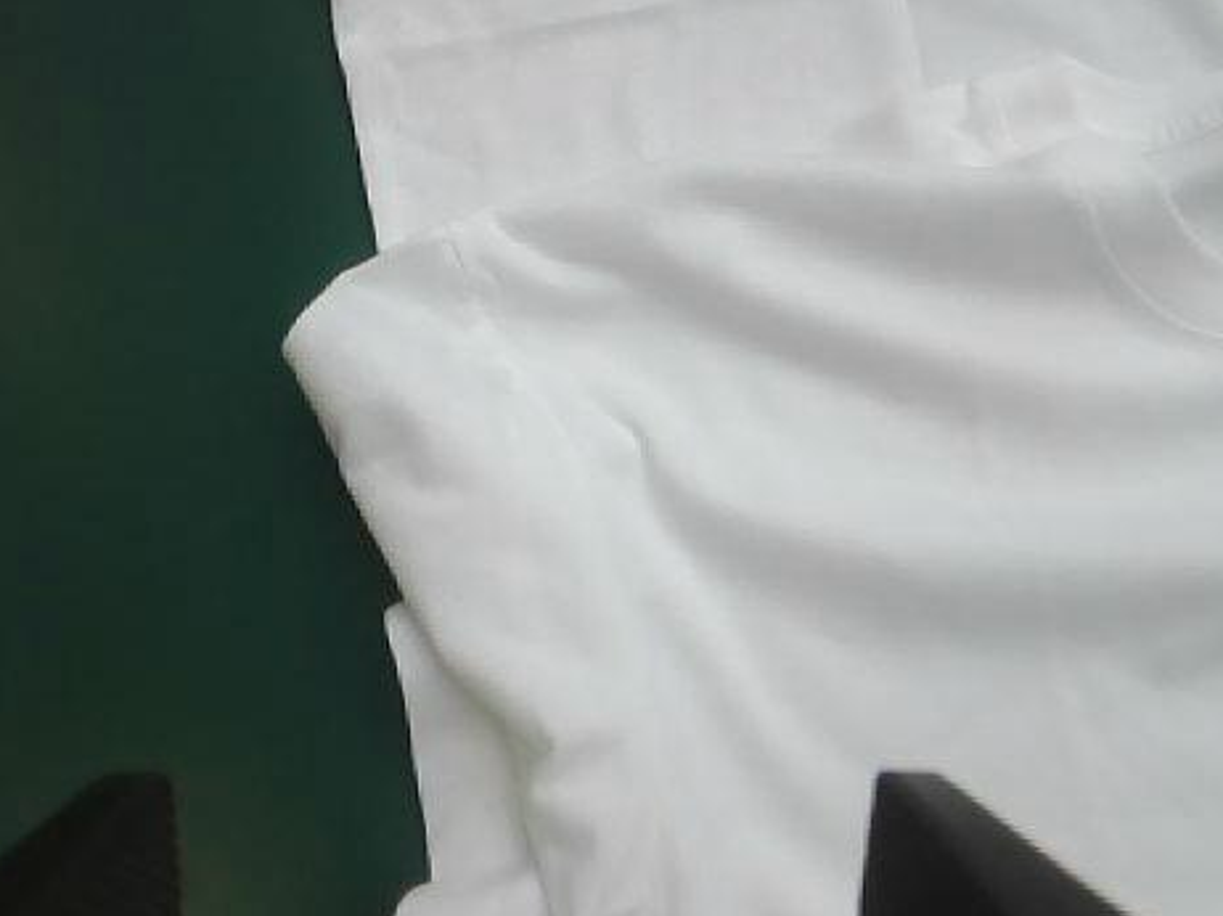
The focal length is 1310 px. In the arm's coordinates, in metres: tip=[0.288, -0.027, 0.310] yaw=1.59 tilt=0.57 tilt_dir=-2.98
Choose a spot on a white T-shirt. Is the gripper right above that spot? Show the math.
White T-shirt: at (776, 477)
Where the gripper would land: (605, 808)
Offset right in the image ~ 0.050 m
Offset up in the image ~ 0.087 m
Image right, in the arm's axes = (cos(yaw), sin(yaw)) = (cos(1.59), sin(1.59)) = (-0.019, 1.000)
Image up, in the arm's axes = (-sin(yaw), cos(yaw)) = (-1.000, -0.019)
Move = offset right * image right + offset up * image up = 0.050 * (-0.019, 1.000) + 0.087 * (-1.000, -0.019) = (-0.088, 0.048) m
Target = tip + move = (0.288, -0.027) + (-0.088, 0.048) = (0.200, 0.021) m
Distance to move = sqrt((-0.088)**2 + 0.048**2) = 0.100 m
Lined up (within 0.02 m)? 0.100 >= 0.02, so no
